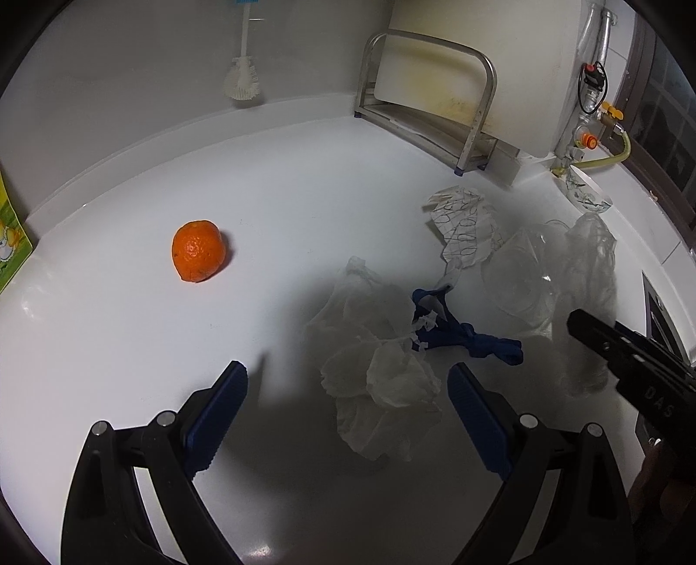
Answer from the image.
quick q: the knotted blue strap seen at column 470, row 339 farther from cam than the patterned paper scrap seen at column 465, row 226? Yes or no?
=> no
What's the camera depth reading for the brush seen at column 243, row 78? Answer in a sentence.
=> It's 23.0 cm away.
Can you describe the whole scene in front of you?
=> I'm looking down at a white countertop with an orange fruit on the left and crumpled translucent plastic, a patterned paper scrap and a dark blue item nearer the middle and right. A metal rack stands at the back with a large pale board, and a white brush hangs against the wall. My two dark gripper fingers reach in from the bottom, and another dark tool comes in from the right.
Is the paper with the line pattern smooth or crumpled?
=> Crumpled
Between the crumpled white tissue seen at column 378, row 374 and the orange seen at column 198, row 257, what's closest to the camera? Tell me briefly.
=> Closer: the crumpled white tissue
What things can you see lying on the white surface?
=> An orange fruit, crumpled plastic, a paper scrap, a blue item
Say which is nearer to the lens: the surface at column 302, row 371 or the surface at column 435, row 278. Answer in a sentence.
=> I'd say the surface at column 302, row 371.
